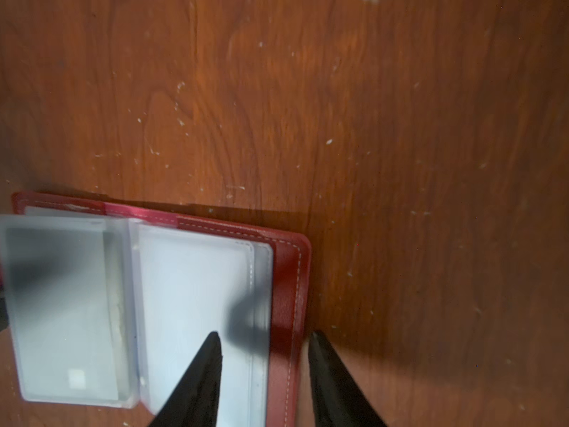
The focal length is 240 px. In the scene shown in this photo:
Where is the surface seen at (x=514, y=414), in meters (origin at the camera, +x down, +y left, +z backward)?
(0.068, -0.083, -0.096)

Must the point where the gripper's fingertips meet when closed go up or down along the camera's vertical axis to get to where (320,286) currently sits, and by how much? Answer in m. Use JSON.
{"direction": "up", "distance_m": 0.021}

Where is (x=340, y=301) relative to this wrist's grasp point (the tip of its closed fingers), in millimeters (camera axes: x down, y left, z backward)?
(-15, -31, -5)

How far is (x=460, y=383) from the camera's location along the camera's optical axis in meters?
0.097

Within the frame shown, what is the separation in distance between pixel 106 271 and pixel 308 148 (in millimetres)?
104

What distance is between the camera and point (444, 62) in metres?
0.079

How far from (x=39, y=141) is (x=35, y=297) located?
74 mm

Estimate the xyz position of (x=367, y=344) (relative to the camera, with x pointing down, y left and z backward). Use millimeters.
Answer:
(50, -33, -101)

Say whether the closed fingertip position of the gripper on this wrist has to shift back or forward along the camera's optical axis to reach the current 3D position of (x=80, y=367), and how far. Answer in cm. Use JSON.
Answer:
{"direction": "forward", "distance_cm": 2.0}

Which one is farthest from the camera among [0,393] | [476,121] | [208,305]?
[0,393]

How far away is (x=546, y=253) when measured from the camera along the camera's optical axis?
84mm

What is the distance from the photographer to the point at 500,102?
7.8 centimetres

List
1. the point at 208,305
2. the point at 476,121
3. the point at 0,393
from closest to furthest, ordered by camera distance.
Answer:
the point at 476,121 → the point at 208,305 → the point at 0,393

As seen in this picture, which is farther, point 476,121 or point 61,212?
point 61,212

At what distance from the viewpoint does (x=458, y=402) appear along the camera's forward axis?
9.9cm

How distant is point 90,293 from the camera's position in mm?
107

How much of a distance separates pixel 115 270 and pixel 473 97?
151 mm

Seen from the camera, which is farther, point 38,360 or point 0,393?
point 0,393

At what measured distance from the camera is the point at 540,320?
0.289ft

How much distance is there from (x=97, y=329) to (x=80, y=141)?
3.39 inches

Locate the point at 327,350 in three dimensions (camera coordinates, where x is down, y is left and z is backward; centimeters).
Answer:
(4.3, -1.4, -8.4)

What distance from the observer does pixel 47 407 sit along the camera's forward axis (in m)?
0.153

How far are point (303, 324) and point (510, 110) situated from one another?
0.321ft

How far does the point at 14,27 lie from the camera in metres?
0.104

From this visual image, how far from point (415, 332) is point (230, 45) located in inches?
4.88

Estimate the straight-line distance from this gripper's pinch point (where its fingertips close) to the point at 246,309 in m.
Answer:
0.015
